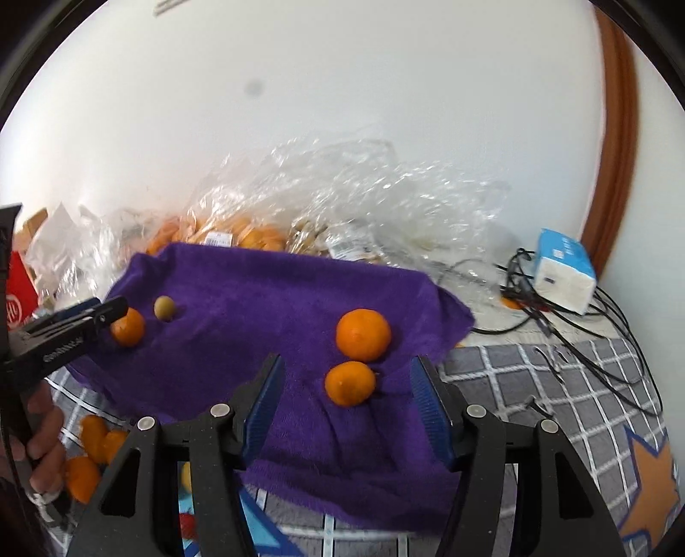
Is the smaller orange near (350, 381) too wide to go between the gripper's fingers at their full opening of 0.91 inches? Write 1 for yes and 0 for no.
1

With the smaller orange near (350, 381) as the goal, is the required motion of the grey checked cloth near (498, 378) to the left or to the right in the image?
left

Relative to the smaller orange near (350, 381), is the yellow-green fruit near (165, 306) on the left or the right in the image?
left

